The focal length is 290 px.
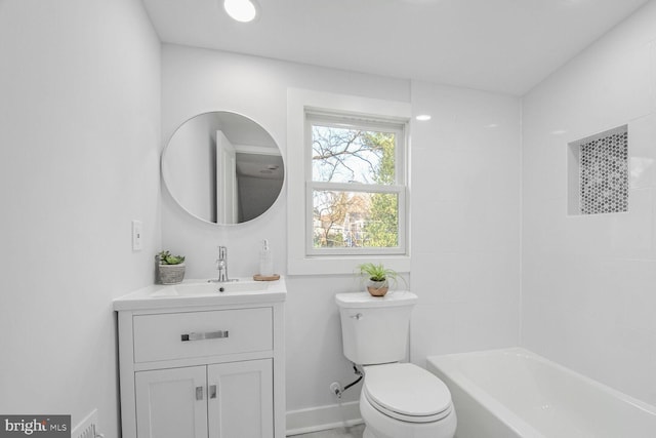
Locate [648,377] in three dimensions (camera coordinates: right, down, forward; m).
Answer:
(1.50, 0.74, 1.36)

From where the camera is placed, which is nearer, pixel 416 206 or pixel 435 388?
pixel 435 388

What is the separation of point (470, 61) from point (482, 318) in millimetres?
1691

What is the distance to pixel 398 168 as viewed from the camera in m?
2.05

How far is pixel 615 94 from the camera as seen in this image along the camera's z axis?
4.94 ft

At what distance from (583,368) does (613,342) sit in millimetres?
269

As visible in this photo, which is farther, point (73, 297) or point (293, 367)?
point (293, 367)

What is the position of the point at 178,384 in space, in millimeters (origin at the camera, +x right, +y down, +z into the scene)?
(-601, 665, 1171)

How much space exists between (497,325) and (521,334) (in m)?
0.20

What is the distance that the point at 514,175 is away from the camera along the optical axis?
2102mm

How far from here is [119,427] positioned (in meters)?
1.14

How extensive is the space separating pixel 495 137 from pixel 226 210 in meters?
1.91

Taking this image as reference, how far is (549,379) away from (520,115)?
1772 millimetres

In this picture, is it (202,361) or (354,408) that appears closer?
(202,361)

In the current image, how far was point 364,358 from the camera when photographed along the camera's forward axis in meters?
1.63

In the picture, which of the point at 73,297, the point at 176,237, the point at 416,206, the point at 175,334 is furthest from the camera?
the point at 416,206

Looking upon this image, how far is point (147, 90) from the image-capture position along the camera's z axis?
55.5 inches

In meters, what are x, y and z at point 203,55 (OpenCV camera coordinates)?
(-0.71, -0.93, 1.65)

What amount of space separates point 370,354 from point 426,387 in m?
0.36

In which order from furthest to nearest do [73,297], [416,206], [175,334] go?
[416,206] → [175,334] → [73,297]

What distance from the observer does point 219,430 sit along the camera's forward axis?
120cm

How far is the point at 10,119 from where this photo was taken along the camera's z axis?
635 millimetres

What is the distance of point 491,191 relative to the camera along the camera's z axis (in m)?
2.06
